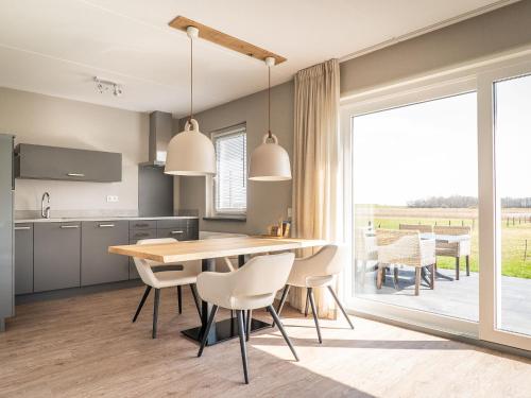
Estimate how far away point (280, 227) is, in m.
3.807
